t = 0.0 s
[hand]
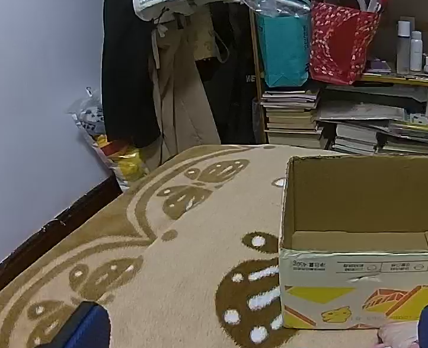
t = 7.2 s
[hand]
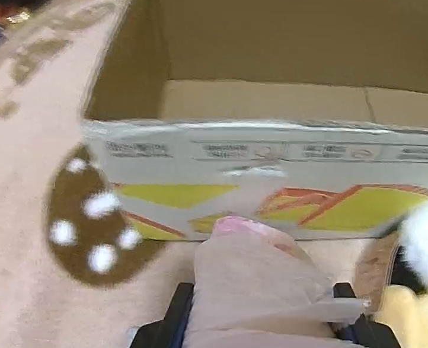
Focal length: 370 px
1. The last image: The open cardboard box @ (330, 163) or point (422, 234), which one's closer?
The open cardboard box @ (330, 163)
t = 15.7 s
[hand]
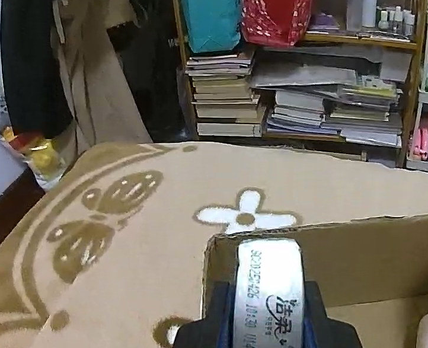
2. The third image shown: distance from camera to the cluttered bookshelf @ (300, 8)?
0.824 metres
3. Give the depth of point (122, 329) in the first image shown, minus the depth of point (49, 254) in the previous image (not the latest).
0.135 metres
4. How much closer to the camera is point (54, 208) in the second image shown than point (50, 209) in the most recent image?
0.238 metres
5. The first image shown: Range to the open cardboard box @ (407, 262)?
0.249 metres
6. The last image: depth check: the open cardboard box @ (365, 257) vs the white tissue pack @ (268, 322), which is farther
The open cardboard box
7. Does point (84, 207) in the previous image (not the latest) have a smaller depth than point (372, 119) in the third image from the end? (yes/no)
Yes
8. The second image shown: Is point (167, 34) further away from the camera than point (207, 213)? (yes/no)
Yes
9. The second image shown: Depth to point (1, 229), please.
0.235 metres
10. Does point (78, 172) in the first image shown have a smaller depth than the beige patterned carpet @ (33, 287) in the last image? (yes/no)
No
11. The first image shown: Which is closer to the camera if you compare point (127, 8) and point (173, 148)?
Point (127, 8)
